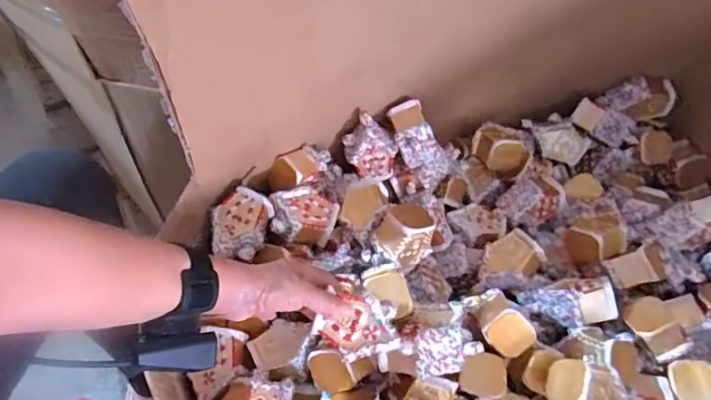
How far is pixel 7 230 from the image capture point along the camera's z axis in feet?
0.92

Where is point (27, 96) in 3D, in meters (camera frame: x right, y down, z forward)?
(-0.776, -0.245, 1.168)

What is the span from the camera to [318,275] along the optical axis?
52.2 centimetres

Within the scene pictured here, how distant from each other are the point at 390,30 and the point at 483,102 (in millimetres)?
267

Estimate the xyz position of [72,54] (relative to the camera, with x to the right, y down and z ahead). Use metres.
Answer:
(-0.323, -0.165, 0.568)

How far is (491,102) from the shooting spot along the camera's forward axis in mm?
853

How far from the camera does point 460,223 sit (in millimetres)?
782

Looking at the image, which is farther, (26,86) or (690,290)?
(26,86)

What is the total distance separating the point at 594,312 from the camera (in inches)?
26.68

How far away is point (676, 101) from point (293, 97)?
0.65 metres

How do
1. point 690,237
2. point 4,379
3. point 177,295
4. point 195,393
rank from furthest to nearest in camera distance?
1. point 690,237
2. point 195,393
3. point 4,379
4. point 177,295

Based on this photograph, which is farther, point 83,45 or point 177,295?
point 83,45

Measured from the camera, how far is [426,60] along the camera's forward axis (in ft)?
2.35

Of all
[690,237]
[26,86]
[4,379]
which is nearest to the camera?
[4,379]

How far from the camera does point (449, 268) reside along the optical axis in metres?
0.75

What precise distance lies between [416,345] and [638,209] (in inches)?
18.74

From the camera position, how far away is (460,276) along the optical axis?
2.437 ft

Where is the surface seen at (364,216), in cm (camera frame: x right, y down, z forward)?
(0.9, 2.1, 66.8)

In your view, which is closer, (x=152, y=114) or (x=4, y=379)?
(x=4, y=379)

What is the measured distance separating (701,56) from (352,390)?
2.369 ft

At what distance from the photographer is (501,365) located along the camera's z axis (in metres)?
0.59

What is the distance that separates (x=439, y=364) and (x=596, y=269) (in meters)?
0.32

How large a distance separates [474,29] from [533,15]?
0.10 m
